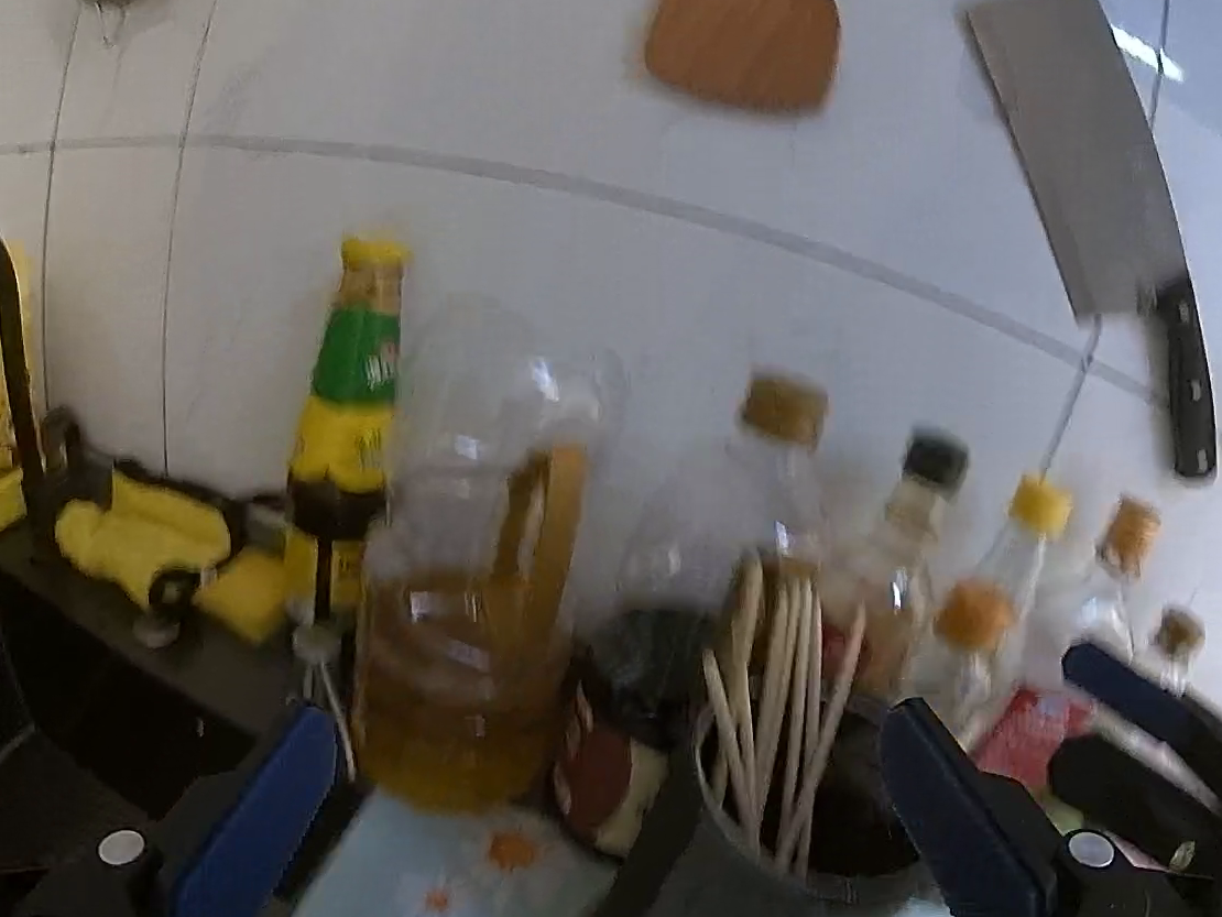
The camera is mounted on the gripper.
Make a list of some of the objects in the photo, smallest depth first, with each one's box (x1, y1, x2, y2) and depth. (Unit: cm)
wooden chopstick: [755, 582, 798, 810], 24.5 cm
wooden chopstick: [775, 608, 866, 870], 24.6 cm
glass bottle: [904, 579, 1014, 747], 27.4 cm
glass bottle: [972, 473, 1073, 624], 28.5 cm
glass bottle: [819, 432, 969, 701], 31.6 cm
yellow green sauce bottle: [285, 237, 407, 621], 34.9 cm

